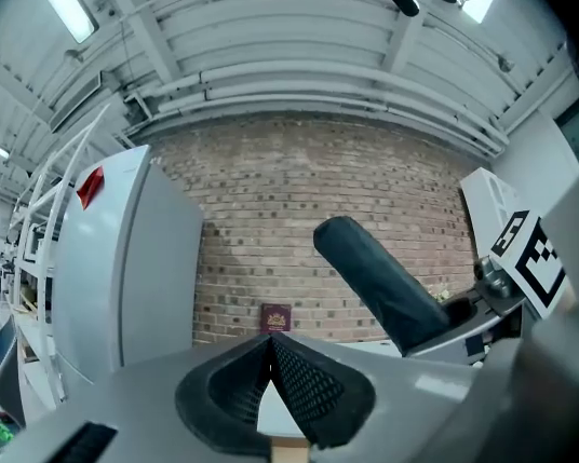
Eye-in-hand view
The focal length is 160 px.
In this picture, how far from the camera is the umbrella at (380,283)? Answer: 15.7 cm.
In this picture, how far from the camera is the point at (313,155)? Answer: 118.4 cm.
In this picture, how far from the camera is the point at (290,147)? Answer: 120.5 cm.
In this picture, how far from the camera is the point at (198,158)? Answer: 117.2 cm.
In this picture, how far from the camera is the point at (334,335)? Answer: 81.8 cm.
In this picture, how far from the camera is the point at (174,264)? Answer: 62.8 cm.
